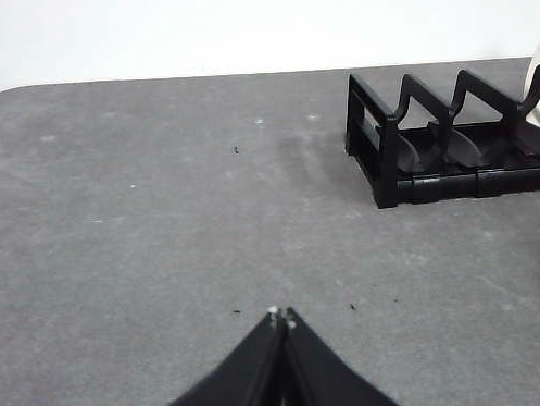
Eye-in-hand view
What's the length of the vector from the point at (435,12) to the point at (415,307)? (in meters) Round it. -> ~0.57 m
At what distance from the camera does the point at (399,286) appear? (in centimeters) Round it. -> ~32 cm
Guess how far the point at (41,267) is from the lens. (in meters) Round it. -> ~0.35 m
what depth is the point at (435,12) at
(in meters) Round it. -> ~0.73 m
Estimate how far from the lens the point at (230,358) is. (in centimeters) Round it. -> ~10 cm
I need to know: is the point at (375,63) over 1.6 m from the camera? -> No
